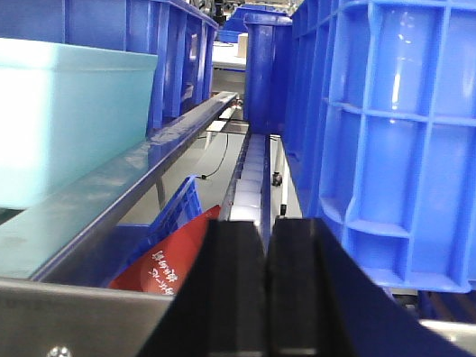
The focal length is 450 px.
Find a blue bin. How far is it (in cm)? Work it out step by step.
Location: (270, 32)
Edge pixels: (266, 133), (268, 15)
Span in the image = √((268 - 266)² + (133 - 15)²) = 118 px
Real span ≈ 17.6 cm
Distance = focal length · real span / span in the image = 450 · 17.6 / 118 = 67.1 cm
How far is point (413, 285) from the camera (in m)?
0.22
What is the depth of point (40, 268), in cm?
20.5
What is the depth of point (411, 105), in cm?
21.2
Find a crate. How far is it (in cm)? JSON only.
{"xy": [418, 138], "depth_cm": 21.3}
